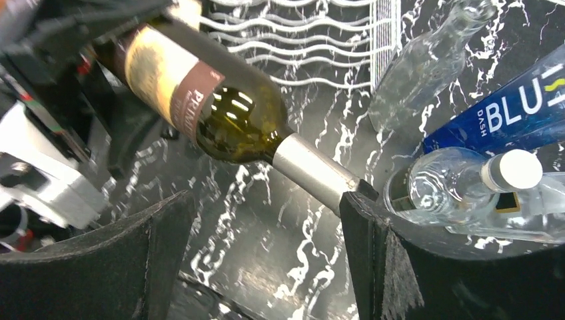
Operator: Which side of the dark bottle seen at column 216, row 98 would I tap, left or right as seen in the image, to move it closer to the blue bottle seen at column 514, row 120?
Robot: left
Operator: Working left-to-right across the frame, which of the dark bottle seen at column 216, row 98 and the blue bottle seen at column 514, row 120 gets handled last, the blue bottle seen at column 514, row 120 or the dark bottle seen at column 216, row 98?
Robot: the blue bottle
